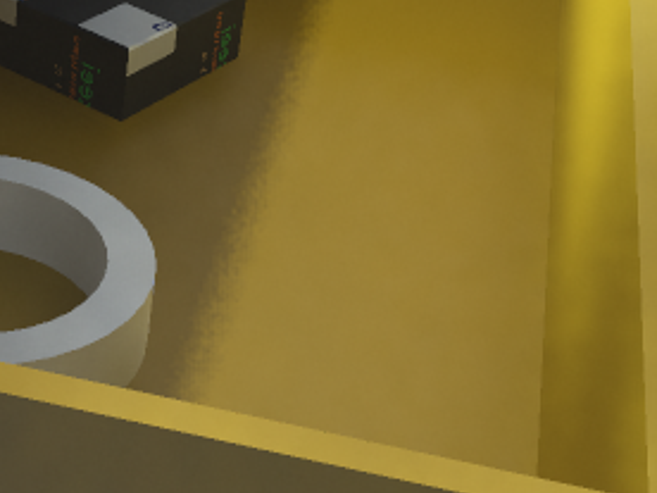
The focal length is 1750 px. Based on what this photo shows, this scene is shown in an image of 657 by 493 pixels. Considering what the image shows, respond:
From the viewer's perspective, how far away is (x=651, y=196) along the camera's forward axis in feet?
1.24

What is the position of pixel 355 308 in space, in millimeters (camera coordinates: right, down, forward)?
(8, 18, 511)

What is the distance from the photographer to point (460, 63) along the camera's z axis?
0.66 meters

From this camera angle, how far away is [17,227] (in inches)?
19.77

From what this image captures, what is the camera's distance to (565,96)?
1.977 feet

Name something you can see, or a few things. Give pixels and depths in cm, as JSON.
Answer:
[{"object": "box", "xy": [101, 20], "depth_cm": 58.1}]

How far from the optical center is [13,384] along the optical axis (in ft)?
0.95

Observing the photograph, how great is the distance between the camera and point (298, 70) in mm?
633

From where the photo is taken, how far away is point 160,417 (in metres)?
0.29

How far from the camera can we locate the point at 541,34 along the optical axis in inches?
27.17

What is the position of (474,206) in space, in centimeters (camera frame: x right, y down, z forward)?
(4.7, -1.3, 57.1)
